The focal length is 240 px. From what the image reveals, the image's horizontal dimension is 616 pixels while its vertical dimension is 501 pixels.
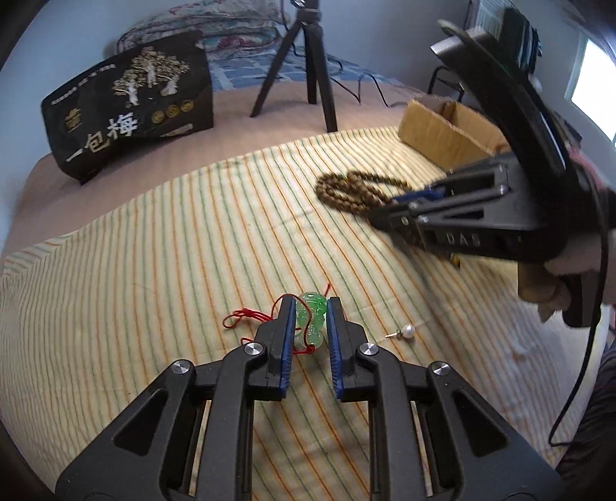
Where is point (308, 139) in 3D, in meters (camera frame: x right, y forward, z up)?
(-0.001, 0.249, 0.116)

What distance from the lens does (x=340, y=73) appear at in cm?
59.5

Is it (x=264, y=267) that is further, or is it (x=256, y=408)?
(x=264, y=267)

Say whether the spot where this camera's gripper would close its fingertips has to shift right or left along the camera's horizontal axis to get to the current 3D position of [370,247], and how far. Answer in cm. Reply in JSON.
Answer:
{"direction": "right", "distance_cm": 4.5}

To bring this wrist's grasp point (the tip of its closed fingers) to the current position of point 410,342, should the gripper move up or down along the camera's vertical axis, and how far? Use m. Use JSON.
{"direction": "down", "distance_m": 0.027}

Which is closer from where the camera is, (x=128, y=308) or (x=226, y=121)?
(x=128, y=308)

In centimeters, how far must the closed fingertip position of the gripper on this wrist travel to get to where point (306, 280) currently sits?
2.3

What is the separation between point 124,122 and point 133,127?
1.4cm

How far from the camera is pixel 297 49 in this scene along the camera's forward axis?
3.249 feet

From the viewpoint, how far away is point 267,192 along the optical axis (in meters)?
0.197

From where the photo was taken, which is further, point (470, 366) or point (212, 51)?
point (212, 51)

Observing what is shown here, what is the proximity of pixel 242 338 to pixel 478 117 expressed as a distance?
0.449 m

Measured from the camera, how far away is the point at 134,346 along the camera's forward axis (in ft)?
0.356

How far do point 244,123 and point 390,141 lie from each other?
0.658ft

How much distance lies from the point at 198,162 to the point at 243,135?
0.073 metres

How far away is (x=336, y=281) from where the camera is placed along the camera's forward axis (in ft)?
0.500

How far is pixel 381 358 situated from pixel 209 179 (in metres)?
0.202

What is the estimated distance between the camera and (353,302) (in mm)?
144

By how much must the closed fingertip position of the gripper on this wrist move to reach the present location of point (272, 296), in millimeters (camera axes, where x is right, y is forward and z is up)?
(-22, 12, 2)

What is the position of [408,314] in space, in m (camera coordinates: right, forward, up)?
(0.065, 0.141, -0.047)

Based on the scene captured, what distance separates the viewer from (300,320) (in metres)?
0.120

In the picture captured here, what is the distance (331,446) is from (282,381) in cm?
6.8

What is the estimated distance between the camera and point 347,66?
28.11 inches

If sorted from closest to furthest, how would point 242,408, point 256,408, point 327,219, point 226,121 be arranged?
point 242,408 → point 256,408 → point 327,219 → point 226,121

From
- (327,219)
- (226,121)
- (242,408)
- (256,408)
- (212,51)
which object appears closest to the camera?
(242,408)

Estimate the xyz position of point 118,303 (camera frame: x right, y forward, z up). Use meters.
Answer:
(-0.133, 0.122, -0.042)

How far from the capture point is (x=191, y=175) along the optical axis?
0.665 ft
